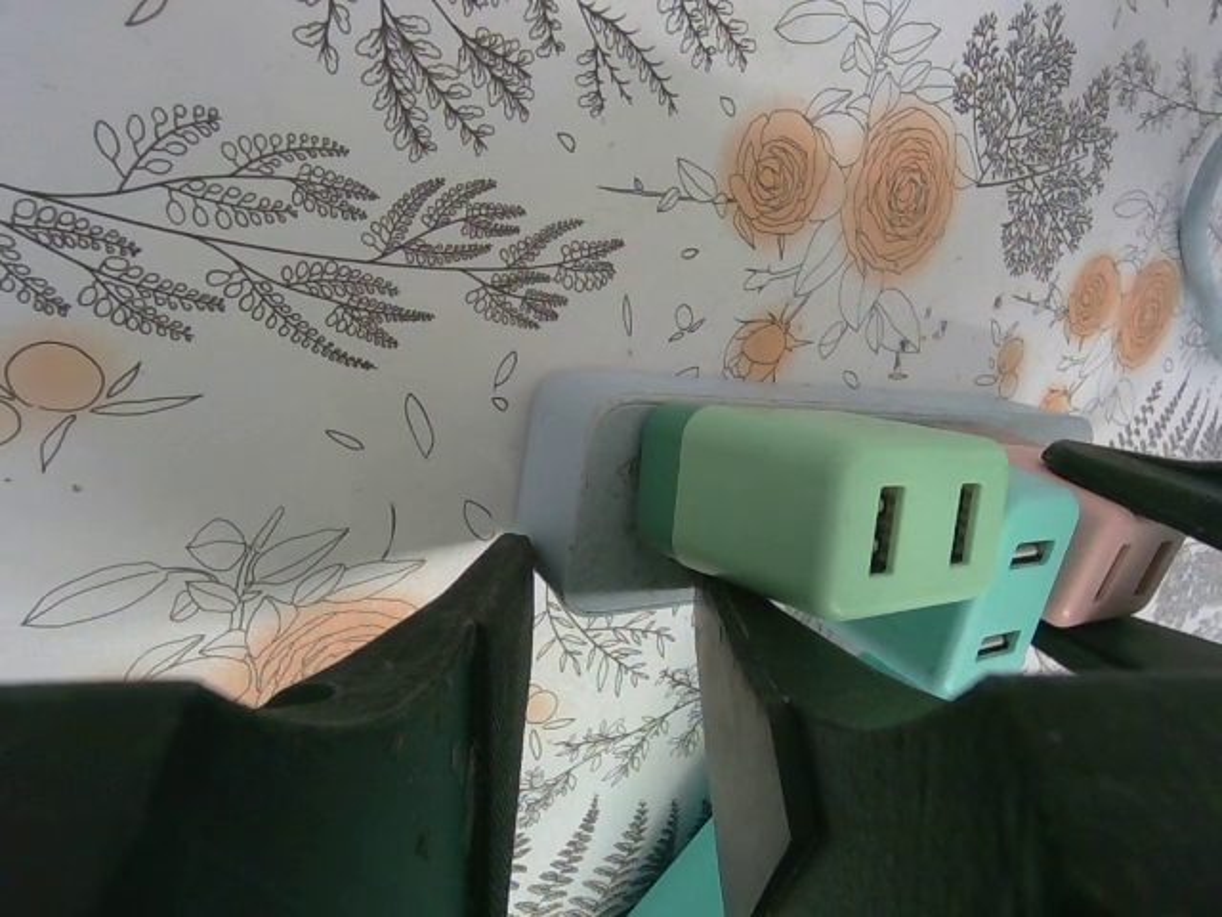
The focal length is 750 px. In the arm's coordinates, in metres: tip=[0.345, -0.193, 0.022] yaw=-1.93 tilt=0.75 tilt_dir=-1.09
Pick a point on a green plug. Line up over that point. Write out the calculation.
Green plug: pixel (850, 516)
Going straight down, the gripper lands at: (610, 554)
Error right in the image ≈ 0.003 m
Error up in the image ≈ 0.028 m
Image right, in the arm's axes = (cos(yaw), sin(yaw)) = (cos(-1.93), sin(-1.93)) = (-0.352, -0.936)
Image up, in the arm's axes = (-sin(yaw), cos(yaw)) = (0.936, -0.352)
Move = error right × image right + error up × image up = 0.003 × (-0.352, -0.936) + 0.028 × (0.936, -0.352) = (0.025, -0.013) m
New position = tip + move = (0.345, -0.193) + (0.025, -0.013) = (0.370, -0.206) m
Distance to move = √(0.025² + (-0.013)²) = 0.028 m
Already lined up (within 0.02 m)? 0.028 ≥ 0.02, so no
